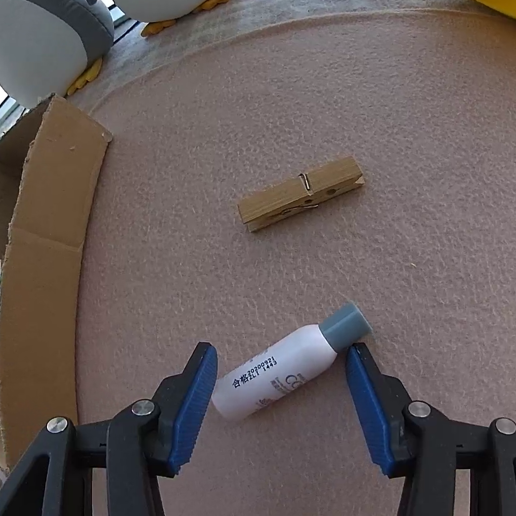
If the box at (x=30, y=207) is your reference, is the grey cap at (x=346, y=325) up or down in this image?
down
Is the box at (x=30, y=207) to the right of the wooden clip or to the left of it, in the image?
left
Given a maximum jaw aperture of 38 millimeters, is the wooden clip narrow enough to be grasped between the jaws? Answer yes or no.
Yes.
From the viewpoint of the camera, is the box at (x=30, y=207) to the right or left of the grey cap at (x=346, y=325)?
left
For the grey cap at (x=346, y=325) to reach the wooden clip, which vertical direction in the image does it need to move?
up
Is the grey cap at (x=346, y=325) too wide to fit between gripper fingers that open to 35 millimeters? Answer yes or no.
No.
